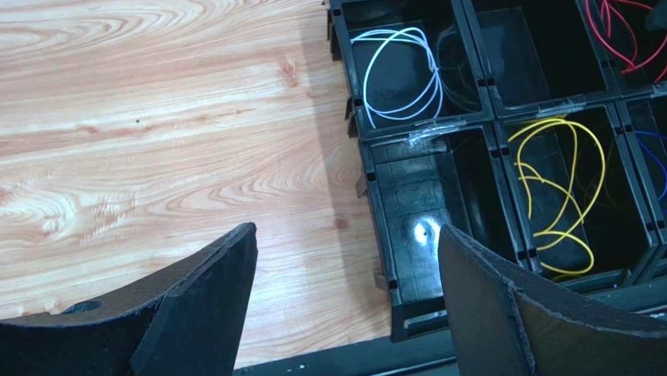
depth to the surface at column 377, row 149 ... 40.9 cm
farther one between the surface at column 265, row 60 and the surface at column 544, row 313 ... The surface at column 265, row 60
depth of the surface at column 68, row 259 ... 38.6 cm
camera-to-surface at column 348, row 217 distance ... 40.1 cm
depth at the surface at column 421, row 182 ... 40.7 cm
